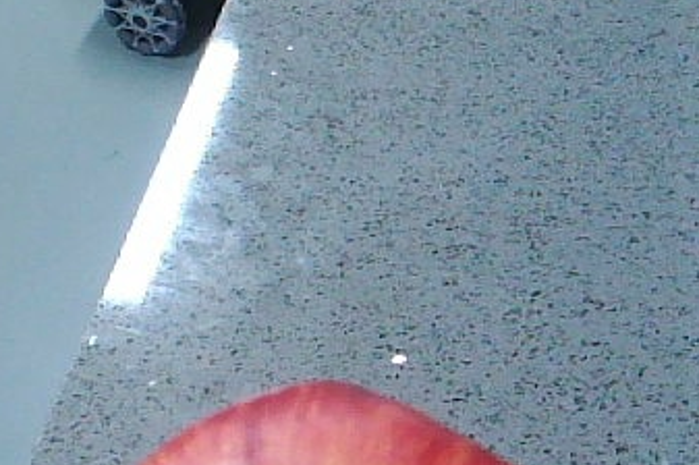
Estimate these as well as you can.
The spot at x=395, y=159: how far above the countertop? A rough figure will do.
It's 0 cm up.
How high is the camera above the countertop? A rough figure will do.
It's 33 cm up.
